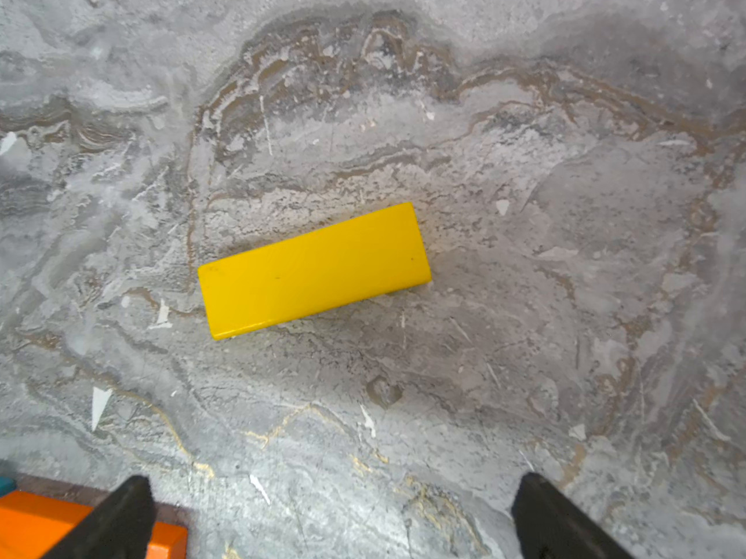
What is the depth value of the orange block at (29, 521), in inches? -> approximately 6.6 in
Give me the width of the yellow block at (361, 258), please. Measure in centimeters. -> approximately 2.9 cm
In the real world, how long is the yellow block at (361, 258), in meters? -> approximately 0.091 m
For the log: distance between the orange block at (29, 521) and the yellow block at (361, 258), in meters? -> approximately 0.179 m
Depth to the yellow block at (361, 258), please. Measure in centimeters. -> approximately 15.2 cm
